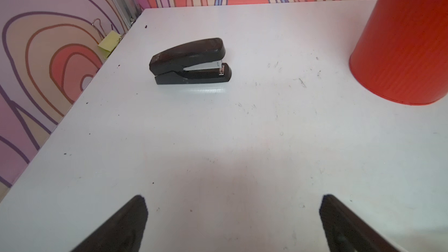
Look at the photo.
Along the viewing direction, how far away is the black stapler at (189, 62)?
a. 0.231 metres b. 0.348 metres
=> a
Say the move that gets the fingers lined up with the red cup at (427, 27).
a. right 0.169 metres and up 0.072 metres b. right 0.169 metres and down 0.072 metres c. left 0.169 metres and down 0.072 metres d. left 0.169 metres and up 0.072 metres
=> a
Does the black stapler at (189, 62) lie left or right of the jaws?
a. right b. left
=> b
Up or down, in the image from the gripper's camera, to point the fingers at the black stapler at (189, 62)?
a. up b. down
=> a
What forward distance along the approach axis separates the fingertips from the red cup at (427, 27)?
a. 0.021 metres b. 0.061 metres c. 0.105 metres d. 0.035 metres
=> c
